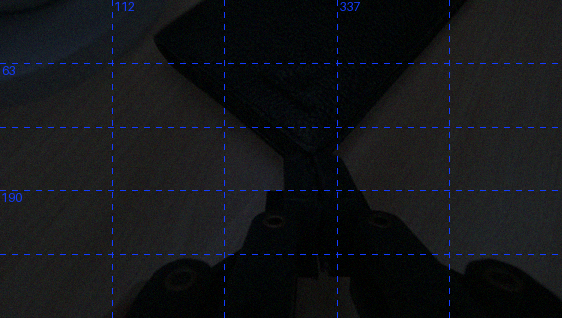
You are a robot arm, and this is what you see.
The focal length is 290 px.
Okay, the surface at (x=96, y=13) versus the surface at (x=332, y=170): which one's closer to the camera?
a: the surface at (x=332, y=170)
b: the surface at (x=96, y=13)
a: the surface at (x=332, y=170)
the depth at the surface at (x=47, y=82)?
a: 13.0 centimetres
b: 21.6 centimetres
a: 13.0 centimetres
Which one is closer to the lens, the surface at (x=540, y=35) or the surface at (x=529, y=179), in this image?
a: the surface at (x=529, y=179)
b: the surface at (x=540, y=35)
a: the surface at (x=529, y=179)
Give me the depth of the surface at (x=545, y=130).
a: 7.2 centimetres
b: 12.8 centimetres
b: 12.8 centimetres
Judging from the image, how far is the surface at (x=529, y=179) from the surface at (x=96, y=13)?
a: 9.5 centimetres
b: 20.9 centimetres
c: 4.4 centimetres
b: 20.9 centimetres
